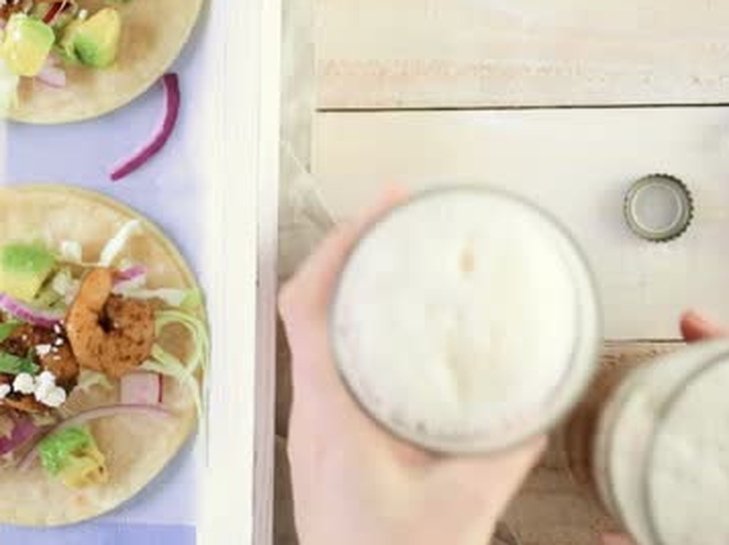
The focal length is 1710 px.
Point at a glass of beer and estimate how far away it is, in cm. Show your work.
Location: (466, 321)
Edge pixels: (331, 305), (599, 337)
Apparent size = √((599 - 331)² + (337 - 305)²) = 270 px
Physical size ≈ 9.1 cm
Distance = focal length · physical size / apparent size = 1710 · 9.1 / 270 = 57.6 cm
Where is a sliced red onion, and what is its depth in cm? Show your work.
Location: (158, 135)
Edge pixels: (117, 180), (178, 76)
Apparent size = √((178 - 117)² + (180 - 76)²) = 121 px
Physical size ≈ 5.3 cm
Distance = focal length · physical size / apparent size = 1710 · 5.3 / 121 = 74.9 cm
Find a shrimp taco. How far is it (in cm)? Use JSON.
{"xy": [39, 354], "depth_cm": 73.0}
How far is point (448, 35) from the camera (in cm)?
72.6
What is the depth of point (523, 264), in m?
0.580
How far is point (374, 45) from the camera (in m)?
0.730
